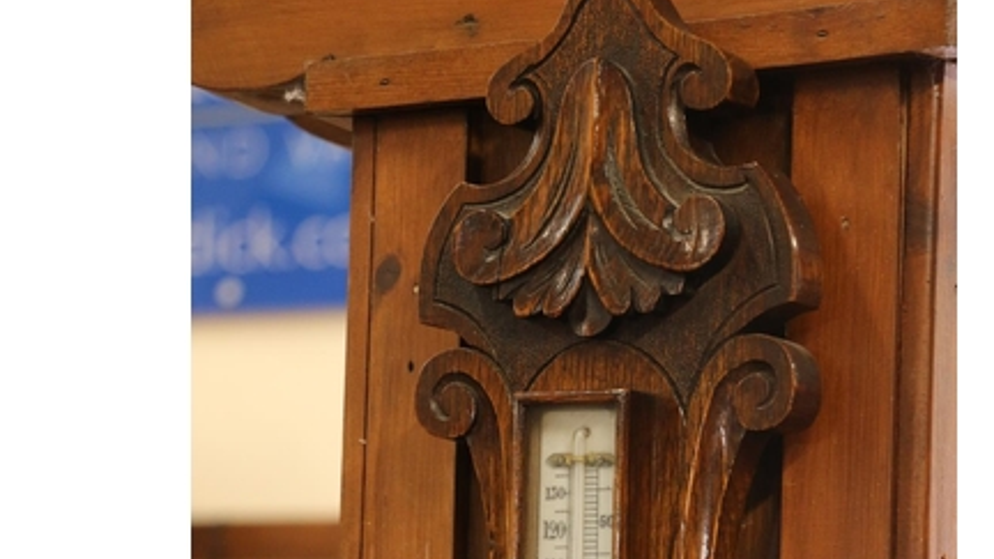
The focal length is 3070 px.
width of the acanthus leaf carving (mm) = 83
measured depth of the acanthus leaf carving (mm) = 1100
